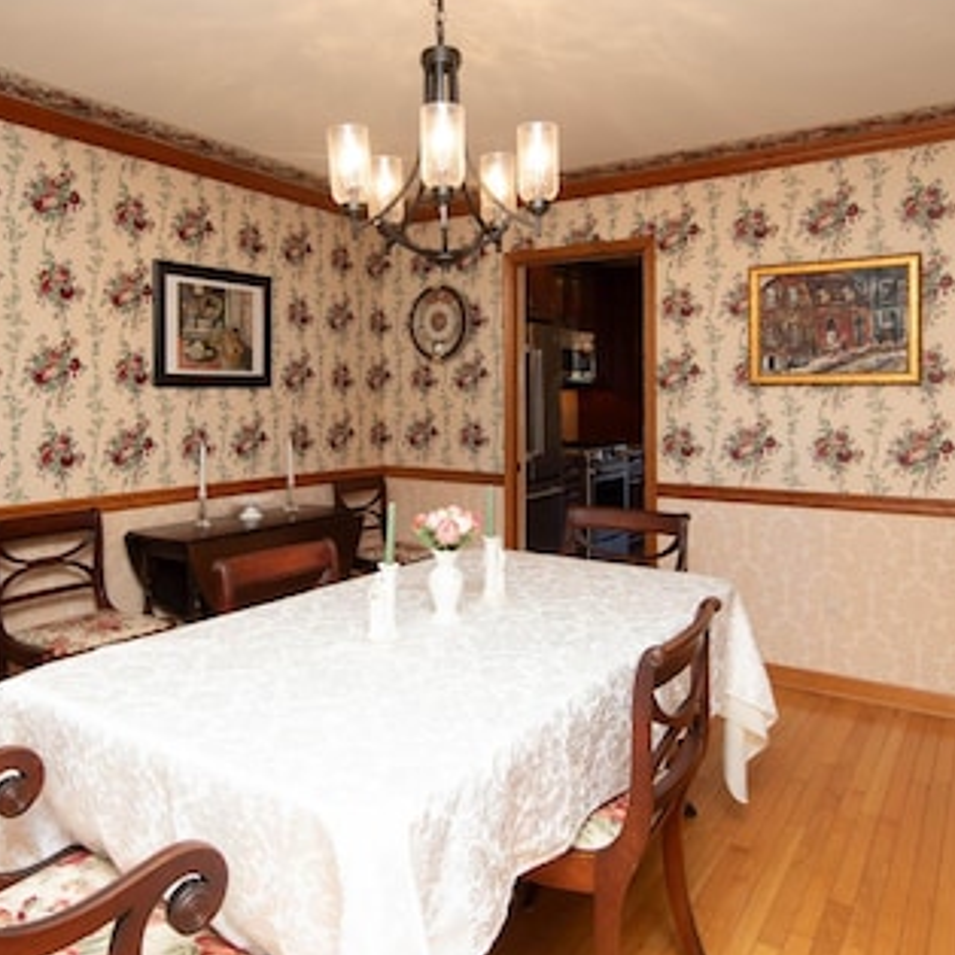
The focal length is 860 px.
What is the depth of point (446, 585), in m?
2.044
